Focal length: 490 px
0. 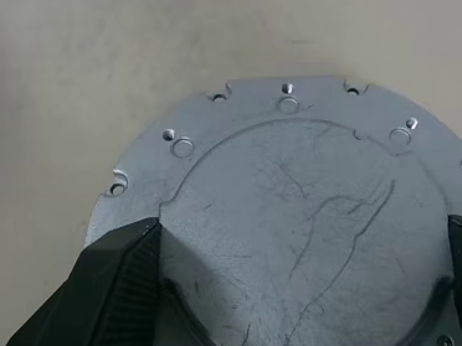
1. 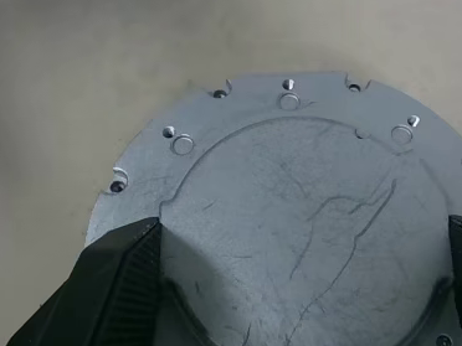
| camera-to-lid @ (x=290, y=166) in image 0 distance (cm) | 10.1 |
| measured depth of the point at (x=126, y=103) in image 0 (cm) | 16.7 |
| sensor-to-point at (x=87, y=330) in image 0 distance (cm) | 6.3 |
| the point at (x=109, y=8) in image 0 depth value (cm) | 18.5 |
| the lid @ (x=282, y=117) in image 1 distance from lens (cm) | 10.7 |
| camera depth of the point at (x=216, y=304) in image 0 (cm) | 9.0 |
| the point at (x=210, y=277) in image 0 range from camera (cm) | 9.2 |
